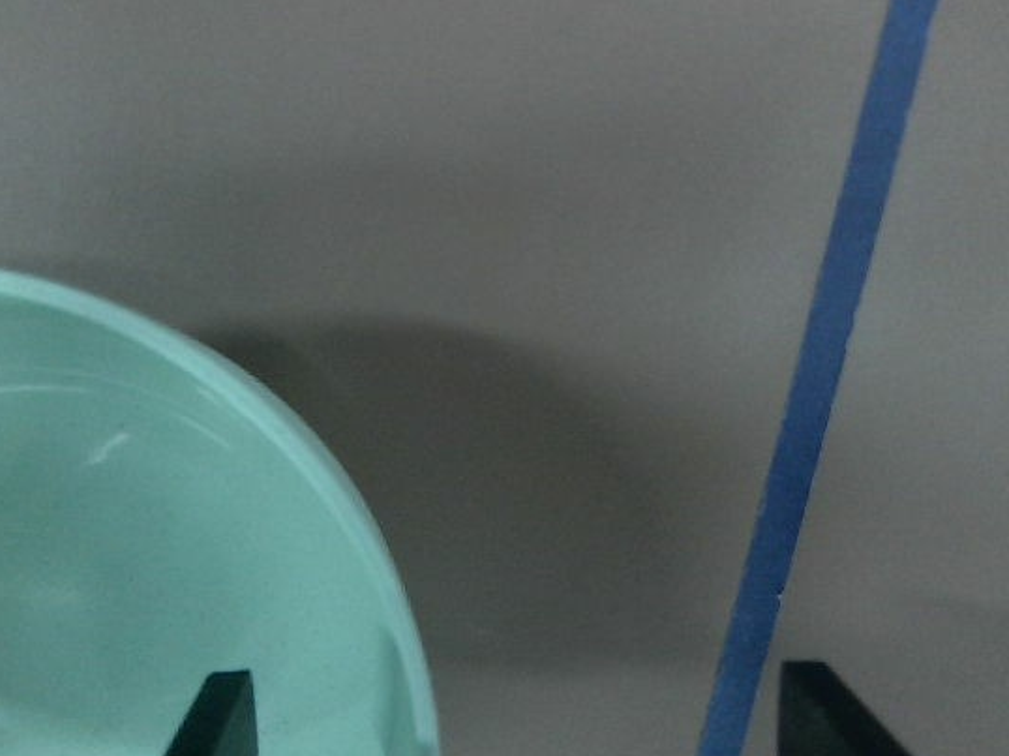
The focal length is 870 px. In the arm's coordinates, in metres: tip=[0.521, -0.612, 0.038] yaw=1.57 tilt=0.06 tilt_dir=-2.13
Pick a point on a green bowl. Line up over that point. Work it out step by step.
Green bowl: at (90, 522)
Where the gripper would land: (507, 616)
Offset right in the image ~ -0.090 m
Offset up in the image ~ 0.024 m
Image right, in the arm's axes = (cos(yaw), sin(yaw)) = (cos(1.57), sin(1.57)) = (0.001, 1.000)
Image up, in the arm's axes = (-sin(yaw), cos(yaw)) = (-1.000, 0.001)
Move = offset right * image right + offset up * image up = -0.090 * (0.001, 1.000) + 0.024 * (-1.000, 0.001) = (-0.024, -0.090) m
Goal = tip + move = (0.521, -0.612) + (-0.024, -0.090) = (0.497, -0.702) m
Length of the move = sqrt((-0.024)**2 + (-0.090)**2) = 0.093 m
Lined up before the move (within 0.02 m)? 0.093 >= 0.02, so no
